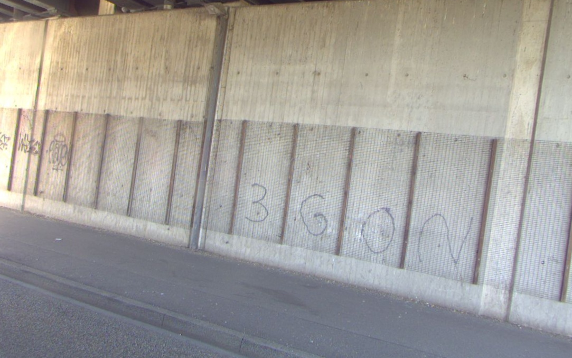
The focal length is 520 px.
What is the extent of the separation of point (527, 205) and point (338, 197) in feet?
9.06

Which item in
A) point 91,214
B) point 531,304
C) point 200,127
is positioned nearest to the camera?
point 531,304

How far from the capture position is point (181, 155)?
10165mm

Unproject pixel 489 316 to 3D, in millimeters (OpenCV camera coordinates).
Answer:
(2828, 1848, 7344)

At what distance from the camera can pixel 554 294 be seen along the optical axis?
22.8 ft

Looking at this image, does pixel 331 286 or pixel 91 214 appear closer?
pixel 331 286

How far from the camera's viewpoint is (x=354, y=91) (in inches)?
336

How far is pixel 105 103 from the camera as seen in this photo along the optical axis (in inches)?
449

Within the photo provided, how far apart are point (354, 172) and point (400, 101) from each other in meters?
1.26

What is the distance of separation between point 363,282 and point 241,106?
12.4ft

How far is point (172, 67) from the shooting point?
34.4ft

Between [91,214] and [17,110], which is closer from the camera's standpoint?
[91,214]

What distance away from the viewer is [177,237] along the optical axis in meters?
10.1

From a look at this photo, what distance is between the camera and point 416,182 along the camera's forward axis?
26.0 ft

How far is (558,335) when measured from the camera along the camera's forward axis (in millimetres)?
6858

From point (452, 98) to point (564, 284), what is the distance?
288 cm

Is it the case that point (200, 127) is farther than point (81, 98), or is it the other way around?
point (81, 98)

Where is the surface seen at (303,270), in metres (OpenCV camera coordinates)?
(0.28, 1.47, 8.72)

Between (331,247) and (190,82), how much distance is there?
4.25 meters

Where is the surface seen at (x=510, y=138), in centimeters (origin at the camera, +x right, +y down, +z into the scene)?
(312, -53, 742)

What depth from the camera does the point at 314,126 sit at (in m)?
8.84

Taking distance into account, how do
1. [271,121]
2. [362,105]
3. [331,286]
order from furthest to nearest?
1. [271,121]
2. [362,105]
3. [331,286]

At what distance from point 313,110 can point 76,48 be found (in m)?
6.36
